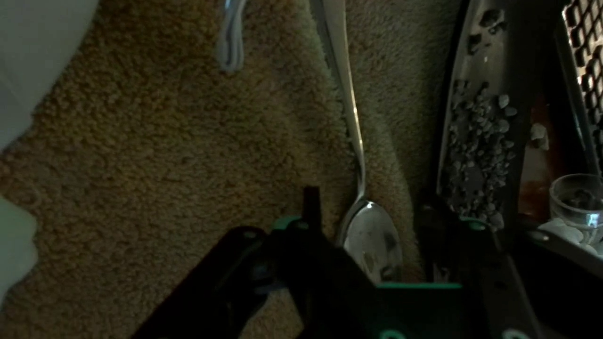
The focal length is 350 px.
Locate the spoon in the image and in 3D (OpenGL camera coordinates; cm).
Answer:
(377,233), at (4.0, -3.5, -19.0)

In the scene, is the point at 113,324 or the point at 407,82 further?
the point at 407,82

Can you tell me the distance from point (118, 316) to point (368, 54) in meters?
0.163

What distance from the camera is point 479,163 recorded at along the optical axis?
0.776 feet

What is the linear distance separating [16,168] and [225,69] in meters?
0.076

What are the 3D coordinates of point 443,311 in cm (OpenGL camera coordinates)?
(3.5, -3.5, -8.6)

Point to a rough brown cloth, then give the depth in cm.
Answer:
(165, 155), 13.3 cm

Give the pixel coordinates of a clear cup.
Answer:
(572, 217)

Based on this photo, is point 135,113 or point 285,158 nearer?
point 135,113

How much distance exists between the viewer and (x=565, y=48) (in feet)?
0.884

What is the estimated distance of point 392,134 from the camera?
0.651 feet

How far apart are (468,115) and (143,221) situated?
19.9 cm

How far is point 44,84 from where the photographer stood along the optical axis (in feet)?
0.332

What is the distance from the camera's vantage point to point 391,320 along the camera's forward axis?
7.3 cm

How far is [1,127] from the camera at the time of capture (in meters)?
0.096

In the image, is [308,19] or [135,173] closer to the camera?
[135,173]

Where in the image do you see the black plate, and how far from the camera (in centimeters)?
(511, 71), 23.7 centimeters

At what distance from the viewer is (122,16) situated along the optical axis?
4.67 inches

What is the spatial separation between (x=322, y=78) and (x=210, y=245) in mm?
91

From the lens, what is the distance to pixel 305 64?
0.517 ft

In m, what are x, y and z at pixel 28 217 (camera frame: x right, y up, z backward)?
(-0.085, -0.015, -0.108)
